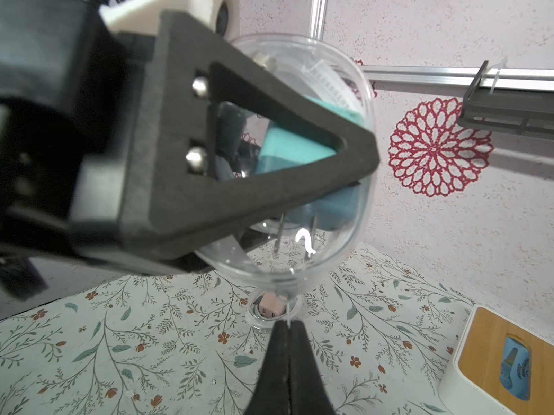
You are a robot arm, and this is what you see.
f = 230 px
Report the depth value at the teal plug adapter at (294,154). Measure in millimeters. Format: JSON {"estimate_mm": 80}
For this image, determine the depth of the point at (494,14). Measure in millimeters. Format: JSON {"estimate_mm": 402}
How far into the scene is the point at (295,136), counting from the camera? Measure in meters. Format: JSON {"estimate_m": 0.082}
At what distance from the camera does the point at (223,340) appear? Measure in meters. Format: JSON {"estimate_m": 0.372}
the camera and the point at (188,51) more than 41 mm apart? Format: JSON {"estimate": true}
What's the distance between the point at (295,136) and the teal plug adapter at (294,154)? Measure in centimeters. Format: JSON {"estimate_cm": 0.7}
